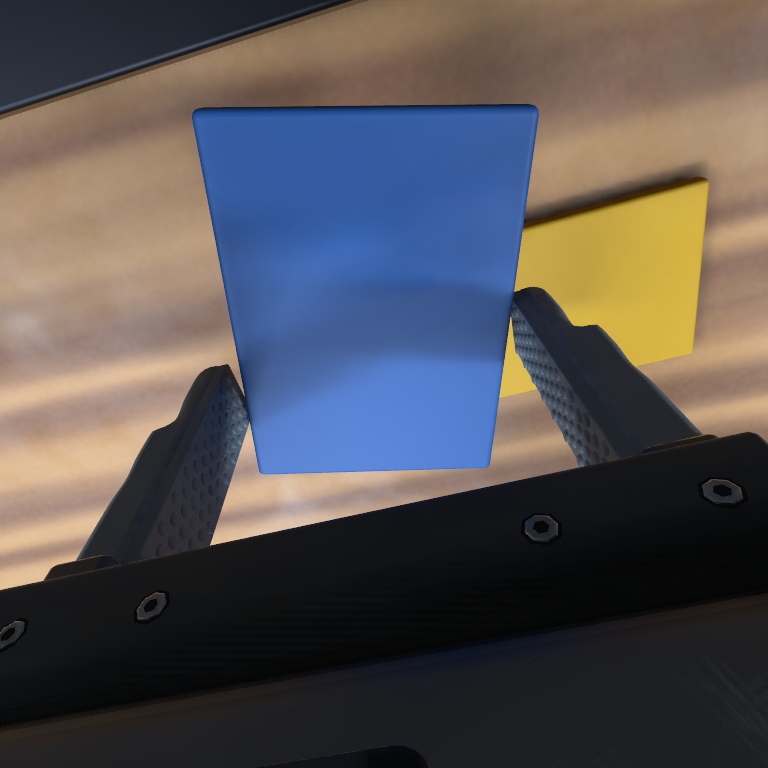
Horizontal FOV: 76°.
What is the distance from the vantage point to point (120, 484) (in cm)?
26.9

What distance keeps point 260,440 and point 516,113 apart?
11.7 cm

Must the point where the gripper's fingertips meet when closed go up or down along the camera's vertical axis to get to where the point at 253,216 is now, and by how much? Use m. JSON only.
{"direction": "up", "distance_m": 0.033}

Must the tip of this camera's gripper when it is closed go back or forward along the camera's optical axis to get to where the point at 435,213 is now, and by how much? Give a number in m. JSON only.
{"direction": "back", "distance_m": 0.030}

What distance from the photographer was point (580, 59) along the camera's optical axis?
0.171 m

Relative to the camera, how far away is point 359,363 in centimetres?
14.5

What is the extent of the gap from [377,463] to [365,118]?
0.103 metres

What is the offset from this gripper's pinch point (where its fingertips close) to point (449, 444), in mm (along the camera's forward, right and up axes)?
(10, 25, -29)

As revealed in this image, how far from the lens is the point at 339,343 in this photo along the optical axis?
14.1 centimetres

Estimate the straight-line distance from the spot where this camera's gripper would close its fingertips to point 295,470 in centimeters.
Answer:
4.8

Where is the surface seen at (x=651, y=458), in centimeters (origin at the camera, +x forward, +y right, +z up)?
(6.2, 3.4, -1.0)

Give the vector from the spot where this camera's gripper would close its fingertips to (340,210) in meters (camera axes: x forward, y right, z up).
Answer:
(-0.031, -0.007, 0.034)

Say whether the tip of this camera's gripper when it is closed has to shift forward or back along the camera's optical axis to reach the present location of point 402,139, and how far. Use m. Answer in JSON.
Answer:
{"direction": "back", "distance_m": 0.039}

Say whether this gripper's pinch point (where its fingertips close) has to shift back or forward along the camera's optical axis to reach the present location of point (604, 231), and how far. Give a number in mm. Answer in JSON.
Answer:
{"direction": "forward", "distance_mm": 43}

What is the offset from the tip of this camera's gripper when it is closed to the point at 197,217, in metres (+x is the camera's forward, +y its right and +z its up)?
(0.042, -0.071, 0.058)

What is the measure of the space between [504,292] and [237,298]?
73 millimetres

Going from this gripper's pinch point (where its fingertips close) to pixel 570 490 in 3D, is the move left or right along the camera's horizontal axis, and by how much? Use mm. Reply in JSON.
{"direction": "right", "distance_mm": 27}

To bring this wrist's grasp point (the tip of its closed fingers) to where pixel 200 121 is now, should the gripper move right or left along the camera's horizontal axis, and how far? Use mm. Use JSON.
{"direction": "left", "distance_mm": 38}

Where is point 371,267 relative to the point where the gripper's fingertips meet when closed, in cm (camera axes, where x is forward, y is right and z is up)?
(-2.3, 0.0, 2.2)

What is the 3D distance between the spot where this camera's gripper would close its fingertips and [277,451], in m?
0.045
